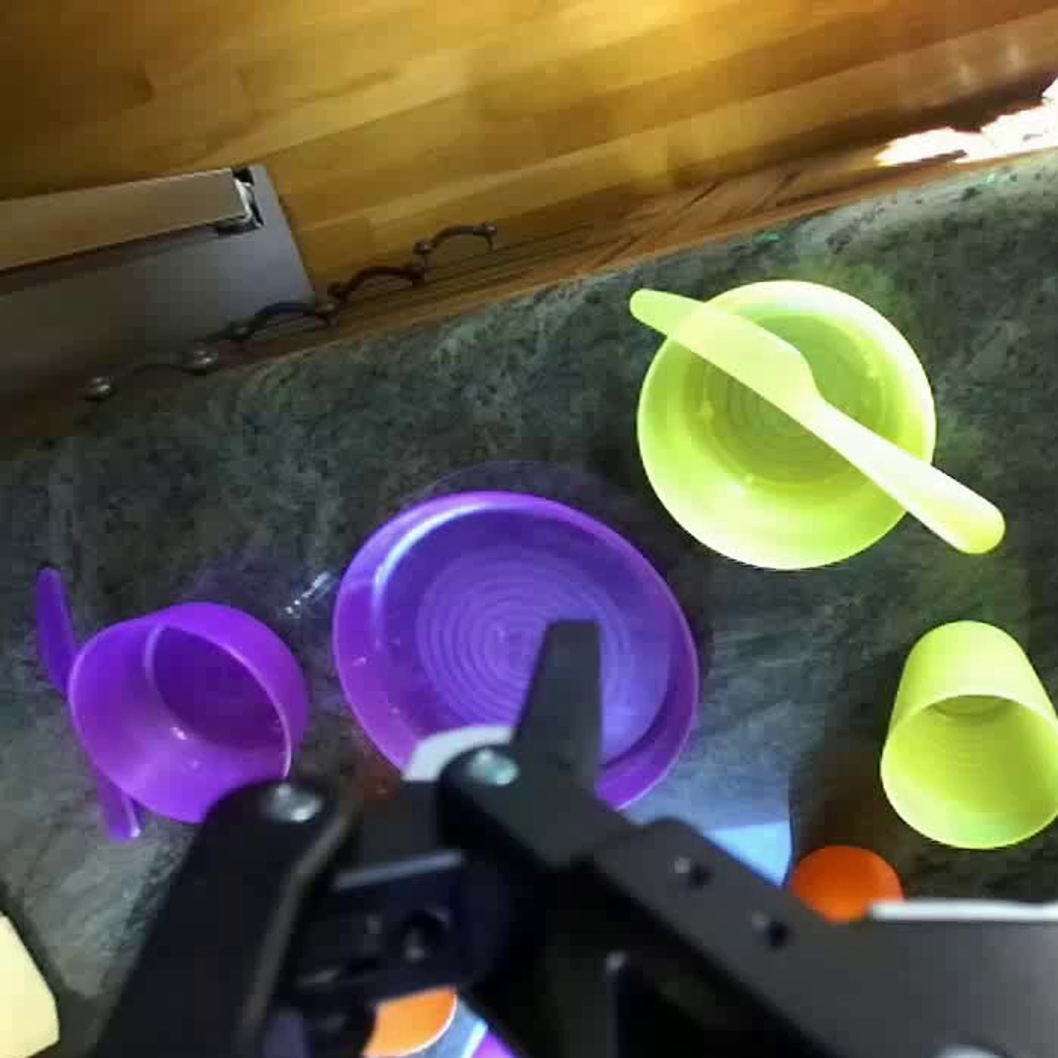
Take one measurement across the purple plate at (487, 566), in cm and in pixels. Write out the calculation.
Actual span ≈ 18.4 cm
Opposite edges: (335, 608), (697, 672)
Span in the image = √((697 − 335)² + (672 − 608)²) = 368 px
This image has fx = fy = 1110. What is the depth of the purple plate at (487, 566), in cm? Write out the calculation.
Distance from the camera = focal length × actual span / span in the image = 1110 × 18.4 / 368 = 55.5 cm
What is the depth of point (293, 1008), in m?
0.09
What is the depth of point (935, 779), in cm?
49.4
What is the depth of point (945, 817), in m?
0.48
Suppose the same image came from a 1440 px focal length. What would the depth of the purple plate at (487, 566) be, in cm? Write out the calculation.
Distance from the camera = focal length × actual span / span in the image = 1440 × 18.4 / 368 = 72.0 cm
